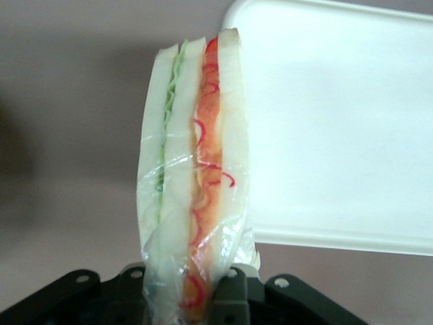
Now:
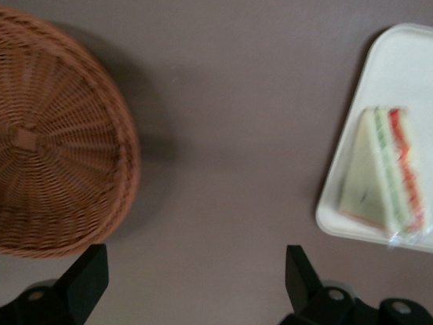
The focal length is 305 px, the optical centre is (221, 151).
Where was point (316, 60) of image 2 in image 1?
[167, 45]
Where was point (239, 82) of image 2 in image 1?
[82, 78]
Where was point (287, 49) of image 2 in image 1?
[130, 34]
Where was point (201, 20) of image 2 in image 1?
[16, 5]
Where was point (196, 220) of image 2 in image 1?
[74, 237]
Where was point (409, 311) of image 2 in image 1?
on the gripper
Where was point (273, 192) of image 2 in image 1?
hidden
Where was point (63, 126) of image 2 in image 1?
out of view
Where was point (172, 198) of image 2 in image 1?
[40, 214]
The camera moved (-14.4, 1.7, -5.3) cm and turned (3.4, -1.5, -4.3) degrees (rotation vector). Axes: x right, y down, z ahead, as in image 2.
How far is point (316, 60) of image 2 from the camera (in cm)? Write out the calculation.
Same point in image 1: (167, 45)
Lens distortion: small
Corrected for the turn = (167, 45) rotated by (-3.4, 1.5, 4.3) degrees = (183, 62)
Parallax in x = 183 - 316 = -133 px
Pixels from centre = 183 - 221 = -38 px
Depth = (focal length × move right - pixels from centre × move ahead) / parallax = (305 × (-14.4) - (-38) × (-5.3)) / (-133) = (-4392 - 201.4) / (-133) = -4593.4 / (-133) = 34.5 cm
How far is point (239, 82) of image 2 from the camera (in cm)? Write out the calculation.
Same point in image 1: (82, 78)
Lens distortion: small
Corrected for the turn = (82, 78) rotated by (-3.4, 1.5, 4.3) degrees = (98, 88)
Parallax in x = 98 - 239 = -141 px
Pixels from centre = 98 - 221 = -123 px
Depth = (focal length × move right - pixels from centre × move ahead) / parallax = (305 × (-14.4) - (-123) × (-5.3)) / (-141) = (-4392 - 651.9) / (-141) = -5043.9 / (-141) = 35.8 cm
